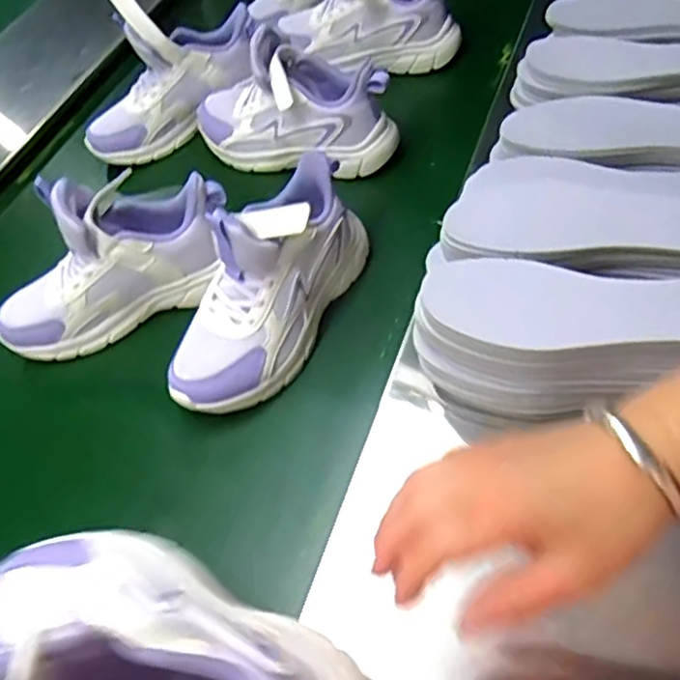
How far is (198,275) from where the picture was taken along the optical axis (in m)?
0.629

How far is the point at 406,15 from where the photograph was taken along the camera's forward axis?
0.789m

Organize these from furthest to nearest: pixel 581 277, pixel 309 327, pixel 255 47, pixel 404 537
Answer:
1. pixel 255 47
2. pixel 309 327
3. pixel 581 277
4. pixel 404 537

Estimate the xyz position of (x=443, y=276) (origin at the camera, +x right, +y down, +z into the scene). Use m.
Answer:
(0.077, -0.047, 0.495)

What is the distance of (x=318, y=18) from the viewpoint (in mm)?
830

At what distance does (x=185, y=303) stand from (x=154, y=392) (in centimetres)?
9.7

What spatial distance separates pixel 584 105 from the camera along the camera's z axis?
652 millimetres

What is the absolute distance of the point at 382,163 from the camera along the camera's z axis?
0.722 m

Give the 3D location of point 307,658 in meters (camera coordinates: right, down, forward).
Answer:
(-0.017, 0.167, 0.350)

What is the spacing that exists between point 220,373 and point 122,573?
0.197 metres

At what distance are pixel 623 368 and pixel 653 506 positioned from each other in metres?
0.202

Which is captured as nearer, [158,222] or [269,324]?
[269,324]

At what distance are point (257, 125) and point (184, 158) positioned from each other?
134mm

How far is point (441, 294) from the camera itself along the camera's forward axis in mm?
502

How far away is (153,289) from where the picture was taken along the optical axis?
2.055ft

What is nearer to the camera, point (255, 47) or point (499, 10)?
point (255, 47)

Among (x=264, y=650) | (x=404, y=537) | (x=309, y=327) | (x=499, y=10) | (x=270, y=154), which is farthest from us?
(x=499, y=10)

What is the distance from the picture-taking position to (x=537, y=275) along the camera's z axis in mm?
474

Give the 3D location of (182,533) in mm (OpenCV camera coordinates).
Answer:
(-119, 146, 502)

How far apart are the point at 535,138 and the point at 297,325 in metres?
0.343

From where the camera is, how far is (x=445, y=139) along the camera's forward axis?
0.755m

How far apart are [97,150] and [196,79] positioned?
14.5 centimetres

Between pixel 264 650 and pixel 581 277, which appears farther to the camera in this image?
pixel 581 277
